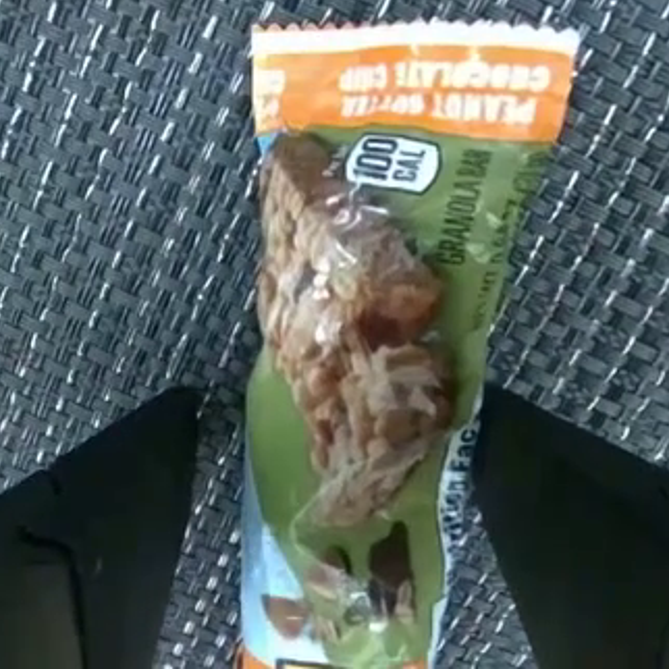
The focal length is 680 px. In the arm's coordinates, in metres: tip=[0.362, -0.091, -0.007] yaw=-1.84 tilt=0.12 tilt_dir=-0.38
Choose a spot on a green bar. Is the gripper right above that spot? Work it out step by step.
Green bar: pixel (385, 337)
Where the gripper would land: (336, 419)
Gap right in the image ≈ 0.004 m
Gap up in the image ≈ 0.020 m
Image right, in the arm's axes = (cos(yaw), sin(yaw)) = (cos(-1.84), sin(-1.84)) = (-0.266, -0.964)
Image up, in the arm's axes = (-sin(yaw), cos(yaw)) = (0.964, -0.266)
Move = gap right * image right + gap up * image up = 0.004 * (-0.266, -0.964) + 0.020 * (0.964, -0.266) = (0.018, -0.009) m
New position = tip + move = (0.362, -0.091) + (0.018, -0.009) = (0.380, -0.100) m
Length of the move = sqrt(0.018^2 + (-0.009)^2) = 0.02012 m
Lined up (within 0.02 m)? 0.02012 >= 0.02, so no
